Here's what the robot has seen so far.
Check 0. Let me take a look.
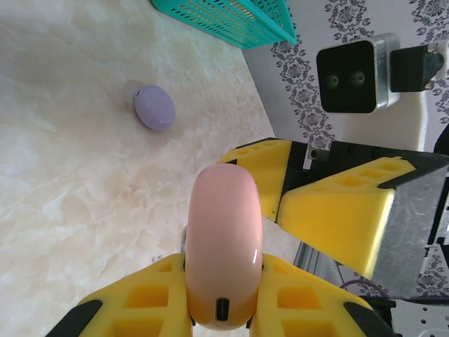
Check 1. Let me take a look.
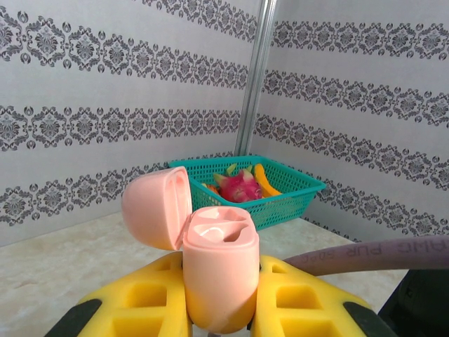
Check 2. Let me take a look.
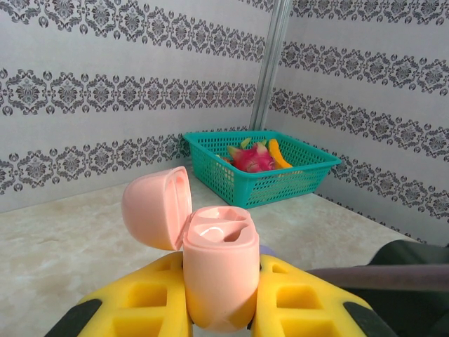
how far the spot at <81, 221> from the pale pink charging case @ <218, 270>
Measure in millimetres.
Approx. 486 millimeters.

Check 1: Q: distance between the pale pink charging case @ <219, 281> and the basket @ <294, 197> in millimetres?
Approx. 615 millimeters.

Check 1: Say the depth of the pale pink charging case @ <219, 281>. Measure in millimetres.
Approx. 67 millimeters.

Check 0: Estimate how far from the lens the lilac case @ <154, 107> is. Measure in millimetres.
Approx. 287 millimeters.

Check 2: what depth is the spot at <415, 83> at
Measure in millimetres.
Approx. 623 millimeters.

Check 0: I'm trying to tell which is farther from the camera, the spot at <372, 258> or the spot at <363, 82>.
The spot at <363, 82>.

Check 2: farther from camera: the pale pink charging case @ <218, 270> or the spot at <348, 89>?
The spot at <348, 89>.

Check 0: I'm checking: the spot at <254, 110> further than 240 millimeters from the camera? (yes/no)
Yes.

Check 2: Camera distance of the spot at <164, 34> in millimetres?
Approx. 571 millimeters.

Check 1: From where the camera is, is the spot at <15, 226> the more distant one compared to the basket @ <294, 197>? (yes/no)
No.

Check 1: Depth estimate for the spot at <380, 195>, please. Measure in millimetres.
Approx. 698 millimeters.

